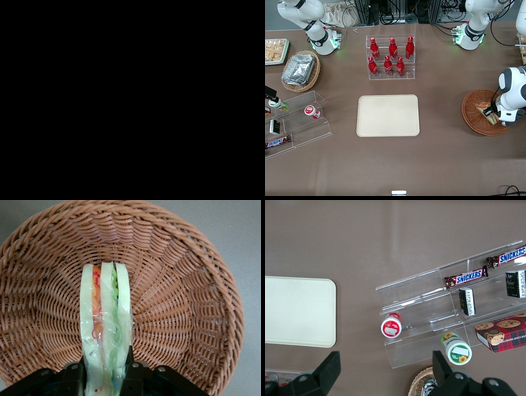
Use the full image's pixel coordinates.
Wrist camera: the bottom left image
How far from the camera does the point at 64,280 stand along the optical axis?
0.672 feet

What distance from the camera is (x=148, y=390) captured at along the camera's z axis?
106 millimetres

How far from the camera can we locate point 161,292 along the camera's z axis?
0.198m

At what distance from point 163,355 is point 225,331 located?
0.087 metres

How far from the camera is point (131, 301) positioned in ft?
0.667

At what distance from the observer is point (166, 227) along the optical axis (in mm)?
144

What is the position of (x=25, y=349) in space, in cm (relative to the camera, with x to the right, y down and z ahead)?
(-14.6, 6.7, 21.5)

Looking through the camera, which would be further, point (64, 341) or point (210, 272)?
point (64, 341)

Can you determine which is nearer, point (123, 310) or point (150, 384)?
point (150, 384)

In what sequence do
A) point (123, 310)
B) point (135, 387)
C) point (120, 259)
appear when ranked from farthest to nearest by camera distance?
point (120, 259) → point (123, 310) → point (135, 387)

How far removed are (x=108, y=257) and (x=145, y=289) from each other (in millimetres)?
61

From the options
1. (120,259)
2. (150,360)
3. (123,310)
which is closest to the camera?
(123,310)

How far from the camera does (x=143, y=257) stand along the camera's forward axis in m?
0.193

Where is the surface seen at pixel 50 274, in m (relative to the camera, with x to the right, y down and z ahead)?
(-0.106, -0.034, 0.206)

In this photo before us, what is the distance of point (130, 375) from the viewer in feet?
0.338

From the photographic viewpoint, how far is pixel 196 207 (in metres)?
0.190

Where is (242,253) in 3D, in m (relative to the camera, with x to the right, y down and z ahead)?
(0.141, -0.059, 0.200)

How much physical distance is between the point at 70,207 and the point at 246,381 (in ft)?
1.070

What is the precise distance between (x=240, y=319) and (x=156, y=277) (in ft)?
0.328

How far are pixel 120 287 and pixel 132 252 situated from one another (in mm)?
64

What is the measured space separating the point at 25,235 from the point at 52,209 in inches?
1.45

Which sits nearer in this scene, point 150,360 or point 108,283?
point 108,283

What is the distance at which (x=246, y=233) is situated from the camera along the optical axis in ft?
0.638
